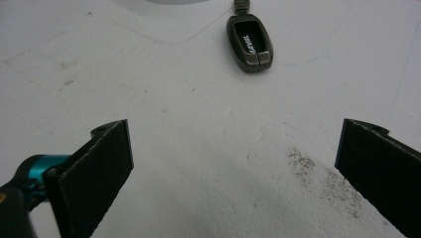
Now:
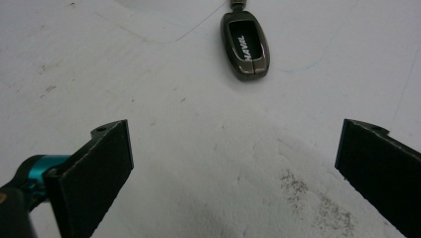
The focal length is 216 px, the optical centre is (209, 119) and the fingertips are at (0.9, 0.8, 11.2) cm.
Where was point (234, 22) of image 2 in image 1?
[239, 22]
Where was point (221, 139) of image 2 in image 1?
[230, 123]
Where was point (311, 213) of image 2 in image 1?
[319, 186]
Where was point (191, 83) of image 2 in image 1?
[200, 76]
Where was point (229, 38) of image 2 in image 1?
[235, 35]
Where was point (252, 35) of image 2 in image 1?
[256, 34]
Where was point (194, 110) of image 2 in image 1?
[203, 98]
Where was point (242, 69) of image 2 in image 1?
[248, 62]
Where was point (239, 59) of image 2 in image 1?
[245, 53]
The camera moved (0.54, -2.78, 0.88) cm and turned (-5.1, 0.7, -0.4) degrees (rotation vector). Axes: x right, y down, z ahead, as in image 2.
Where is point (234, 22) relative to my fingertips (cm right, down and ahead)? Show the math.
Same point in image 1: (239, 22)
Lens distortion: small
Without the rotation = (239, 22) rotated by (5.1, -0.7, 0.4) degrees = (238, -2)
Parallax in y = -2 − 22 = -24 px
Pixels from centre = -2 − 119 = -121 px
Depth = (focal length × move down − pixels from centre × move ahead) / parallax = (216 × (-2.78) − (-121) × 0.88) / (-24) = (-600.48 − (-106.48)) / (-24) = -494 / (-24) = 20.6 cm
Right of the camera = (x − centre x) × depth / focal length = (234 − 209) × 20.6 / 216 = 2.4 cm
Down from the camera = (y − centre y) × depth / focal length = (22 − 119) × 20.6 / 216 = -9.3 cm
Offset = (right, down, depth) − fingertips = (2.4, -9.3, 20.6) − (0.9, 0.8, 11.2) = (1.5, -10.1, 9.4) cm
Would the fingertips close on that exact spot? no
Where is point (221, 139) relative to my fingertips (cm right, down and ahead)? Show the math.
Same point in image 1: (230, 123)
Lens distortion: small
Without the rotation = (230, 123) rotated by (5.1, -0.7, 0.4) degrees = (227, 104)
Parallax in y = 104 − 139 = -35 px
Pixels from centre = 104 − 119 = -15 px
Depth = (focal length × move down − pixels from centre × move ahead) / parallax = (216 × (-2.78) − (-15) × 0.88) / (-35) = (-600.48 − (-13.2)) / (-35) = -587.28 / (-35) = 16.8 cm
Right of the camera = (x − centre x) × depth / focal length = (221 − 209) × 16.8 / 216 = 0.9 cm
Down from the camera = (y − centre y) × depth / focal length = (139 − 119) × 16.8 / 216 = 1.6 cm
Offset = (right, down, depth) − fingertips = (0.9, 1.6, 16.8) − (0.9, 0.8, 11.2) = (0.0, 0.8, 5.6) cm
Would the fingertips close on that exact spot? no
